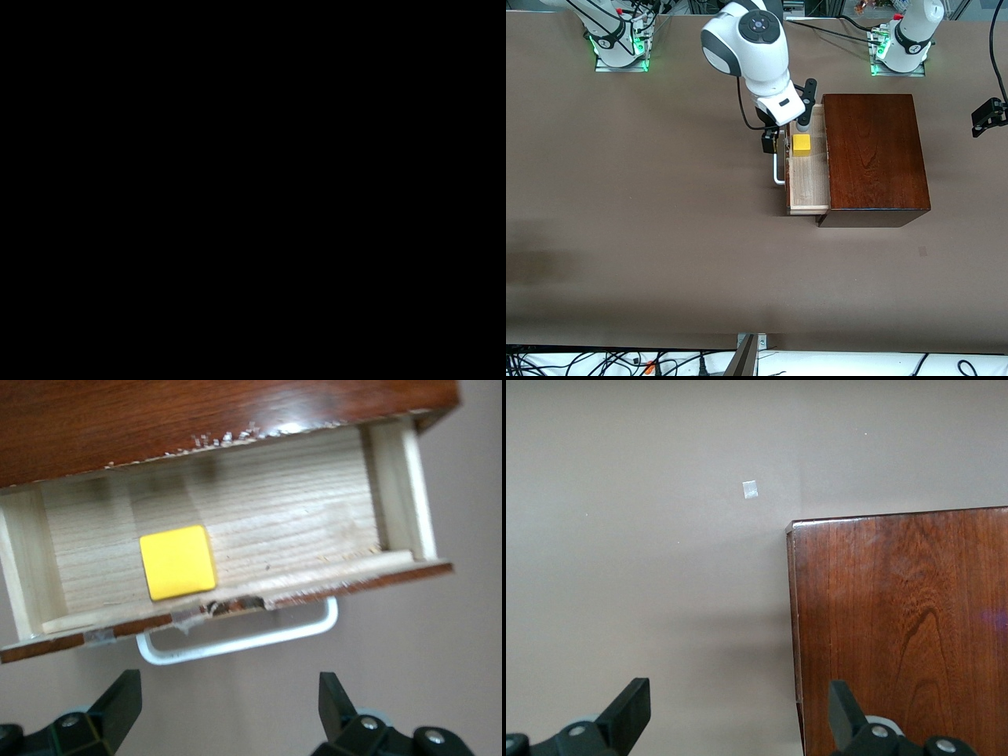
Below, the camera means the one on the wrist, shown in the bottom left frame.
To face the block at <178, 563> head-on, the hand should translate 1.7 in to the left and 2.2 in up.
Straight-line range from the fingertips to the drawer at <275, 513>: 6.4 in.
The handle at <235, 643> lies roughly 3.4 in from the fingertips.
